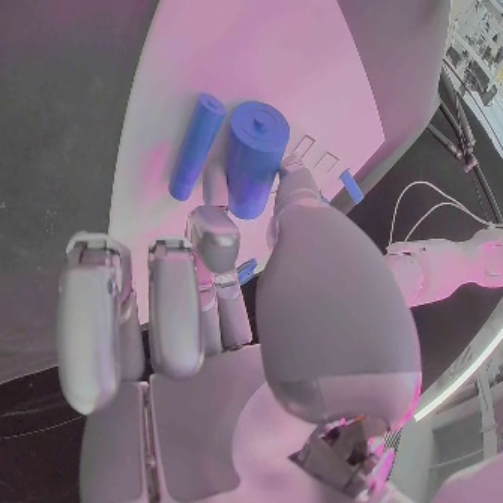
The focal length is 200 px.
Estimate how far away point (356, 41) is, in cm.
11.7
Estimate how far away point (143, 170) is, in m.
0.105
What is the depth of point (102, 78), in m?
0.061
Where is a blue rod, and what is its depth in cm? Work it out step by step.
Pixel: (197, 143)
Opposite edges: (178, 198), (214, 98)
Span in pixels = sqrt((214 - 178)^2 + (198 - 98)^2) = 106 px
Physical span ≈ 5.0 cm
Depth = focal length * physical span / span in pixels = 200 * 5.0 / 106 = 9.4 cm
